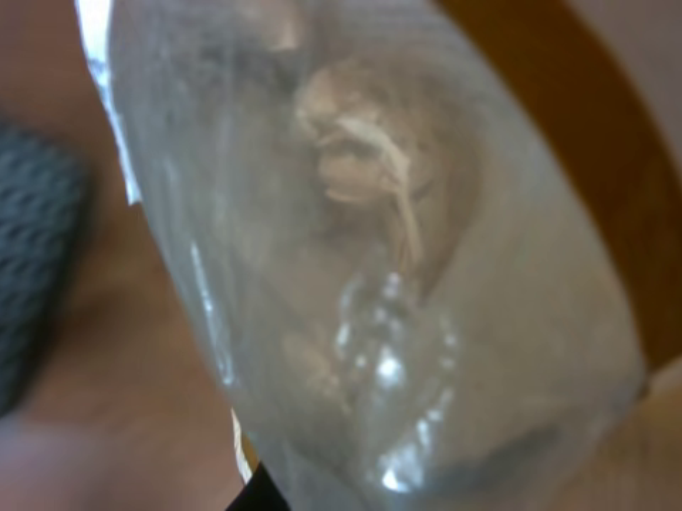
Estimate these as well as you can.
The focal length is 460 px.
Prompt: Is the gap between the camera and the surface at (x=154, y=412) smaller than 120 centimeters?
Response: Yes.

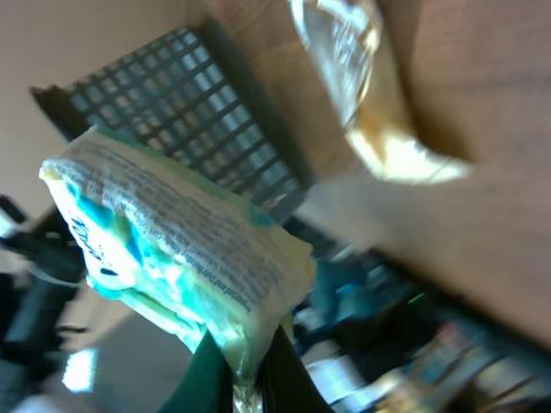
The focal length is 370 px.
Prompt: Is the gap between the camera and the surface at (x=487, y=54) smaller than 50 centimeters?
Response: Yes.

